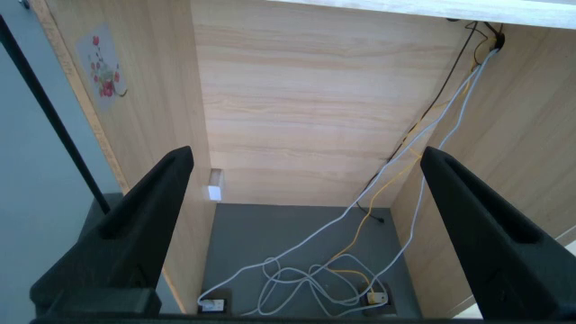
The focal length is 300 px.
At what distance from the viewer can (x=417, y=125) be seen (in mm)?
984

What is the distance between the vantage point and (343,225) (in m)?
1.229

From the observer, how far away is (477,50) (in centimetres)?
78.7

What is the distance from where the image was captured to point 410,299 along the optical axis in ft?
3.577

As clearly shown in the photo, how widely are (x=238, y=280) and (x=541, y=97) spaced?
1002 mm

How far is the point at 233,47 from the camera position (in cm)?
76.0

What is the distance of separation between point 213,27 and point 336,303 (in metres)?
0.942

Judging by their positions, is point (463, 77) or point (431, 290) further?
point (431, 290)

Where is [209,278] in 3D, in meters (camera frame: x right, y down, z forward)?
(-0.279, 0.366, 1.061)

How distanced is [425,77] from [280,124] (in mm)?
447

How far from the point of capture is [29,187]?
132.6 centimetres

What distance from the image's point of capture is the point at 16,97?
1552mm

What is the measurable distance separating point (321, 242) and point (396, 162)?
16.42 inches

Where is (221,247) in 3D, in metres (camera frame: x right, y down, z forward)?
(-0.251, 0.273, 1.131)

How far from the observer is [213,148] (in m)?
1.001

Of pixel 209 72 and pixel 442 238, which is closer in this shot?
pixel 209 72

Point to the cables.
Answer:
(342, 261)

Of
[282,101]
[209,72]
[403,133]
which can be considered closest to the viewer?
[209,72]
